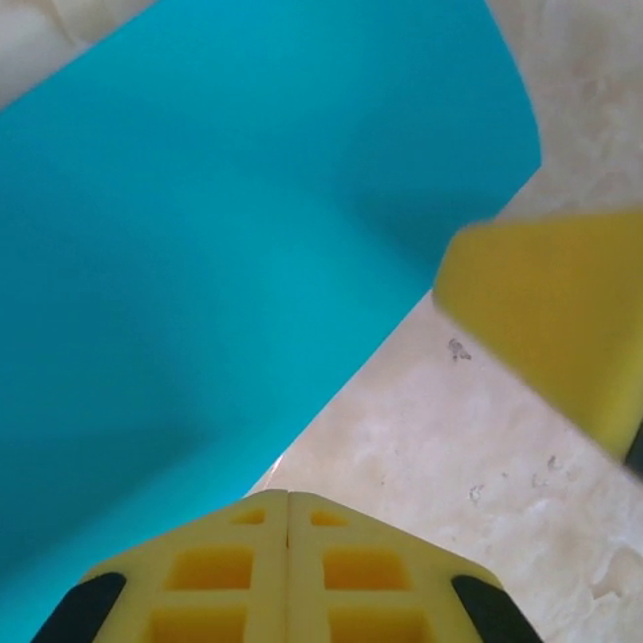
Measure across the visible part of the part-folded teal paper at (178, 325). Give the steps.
Actual size ~ 9.3 cm
Edges: (21, 99), (271, 459)
Size in pixels = sqrt((271 - 21)**2 + (459 - 99)**2) = 438 px
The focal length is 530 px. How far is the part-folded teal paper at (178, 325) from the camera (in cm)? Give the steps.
Depth = focal length * actual size / size in pixels = 530 * 9.3 / 438 = 11.3 cm
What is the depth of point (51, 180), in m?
0.096
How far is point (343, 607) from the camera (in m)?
0.058
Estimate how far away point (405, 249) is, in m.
0.142
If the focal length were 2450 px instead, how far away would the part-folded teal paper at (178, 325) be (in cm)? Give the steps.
Depth = focal length * actual size / size in pixels = 2450 * 9.3 / 438 = 52.0 cm
